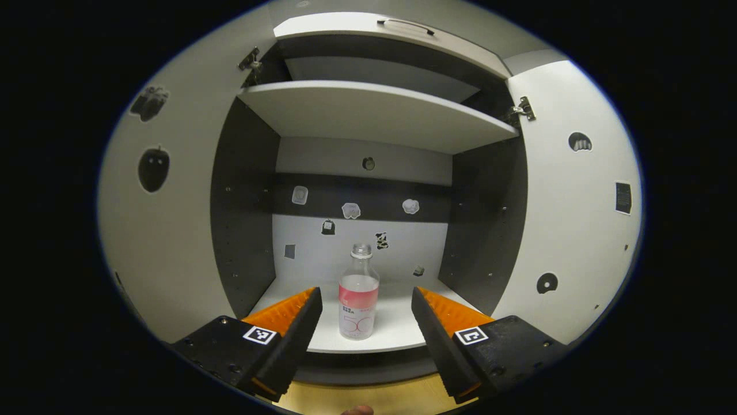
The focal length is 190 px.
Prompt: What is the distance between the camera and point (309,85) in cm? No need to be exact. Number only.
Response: 19

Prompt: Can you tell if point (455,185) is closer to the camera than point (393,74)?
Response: no

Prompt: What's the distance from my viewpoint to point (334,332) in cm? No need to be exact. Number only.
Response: 26

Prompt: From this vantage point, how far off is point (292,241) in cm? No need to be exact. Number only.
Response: 45

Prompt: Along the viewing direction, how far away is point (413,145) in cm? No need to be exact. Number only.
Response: 45

